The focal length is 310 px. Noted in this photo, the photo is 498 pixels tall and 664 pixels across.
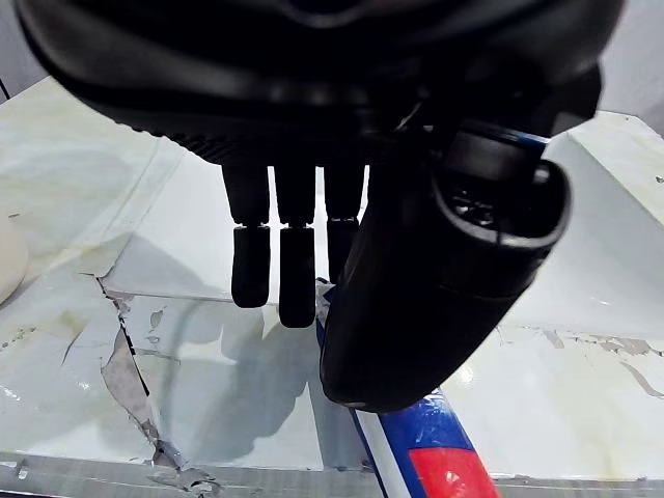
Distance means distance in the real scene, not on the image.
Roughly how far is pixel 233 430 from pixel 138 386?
0.051 metres

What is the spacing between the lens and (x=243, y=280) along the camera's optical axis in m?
0.132

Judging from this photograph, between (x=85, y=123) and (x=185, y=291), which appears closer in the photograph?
(x=185, y=291)

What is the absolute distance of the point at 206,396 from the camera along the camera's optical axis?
0.150 metres

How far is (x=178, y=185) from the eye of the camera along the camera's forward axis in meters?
0.268

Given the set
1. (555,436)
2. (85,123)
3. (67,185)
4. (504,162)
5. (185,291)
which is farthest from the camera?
(85,123)

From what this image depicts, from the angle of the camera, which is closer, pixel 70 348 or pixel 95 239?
pixel 70 348

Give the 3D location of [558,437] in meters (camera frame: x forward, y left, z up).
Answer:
(0.152, -0.103, -0.085)

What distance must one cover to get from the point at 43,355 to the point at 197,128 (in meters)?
0.176

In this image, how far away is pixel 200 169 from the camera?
0.940ft

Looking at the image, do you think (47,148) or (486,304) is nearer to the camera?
(486,304)

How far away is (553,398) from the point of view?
0.165 m

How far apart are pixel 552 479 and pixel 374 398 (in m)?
0.132

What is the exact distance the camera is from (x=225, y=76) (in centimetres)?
4.2

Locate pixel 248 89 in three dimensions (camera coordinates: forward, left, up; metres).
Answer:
(0.044, 0.013, 0.024)

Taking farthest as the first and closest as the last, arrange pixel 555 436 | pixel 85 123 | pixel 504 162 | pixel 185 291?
pixel 85 123 > pixel 185 291 > pixel 555 436 > pixel 504 162

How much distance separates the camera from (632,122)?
484 millimetres

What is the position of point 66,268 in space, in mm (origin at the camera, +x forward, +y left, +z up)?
(192, 170, -5)

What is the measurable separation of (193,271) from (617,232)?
1.284 ft

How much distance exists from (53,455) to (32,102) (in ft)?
1.276

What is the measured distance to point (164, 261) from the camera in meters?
0.207

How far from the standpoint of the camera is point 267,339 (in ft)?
0.565

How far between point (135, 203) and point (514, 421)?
0.288 meters
